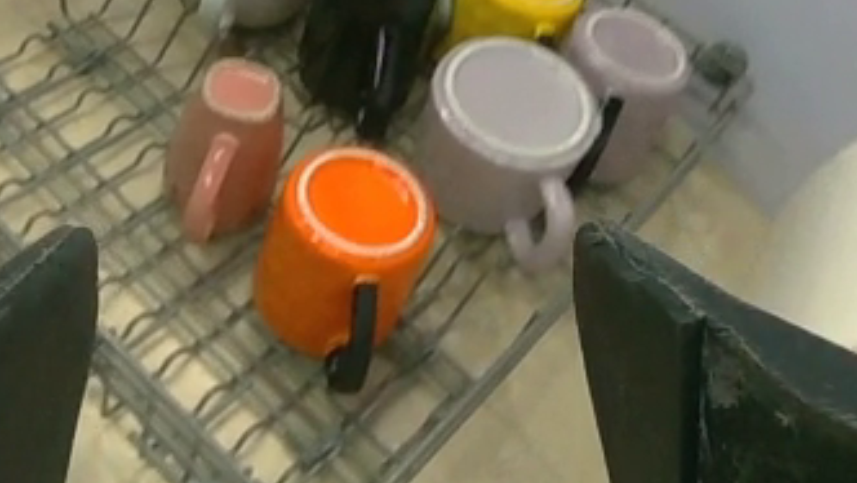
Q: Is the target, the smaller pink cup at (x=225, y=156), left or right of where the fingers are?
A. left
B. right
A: A. left
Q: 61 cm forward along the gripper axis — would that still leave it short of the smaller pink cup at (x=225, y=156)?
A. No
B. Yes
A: A. No
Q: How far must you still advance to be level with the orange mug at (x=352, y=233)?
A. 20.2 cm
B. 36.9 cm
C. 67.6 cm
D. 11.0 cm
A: A. 20.2 cm
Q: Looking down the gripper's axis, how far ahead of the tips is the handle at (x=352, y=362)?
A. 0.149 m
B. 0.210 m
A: A. 0.149 m
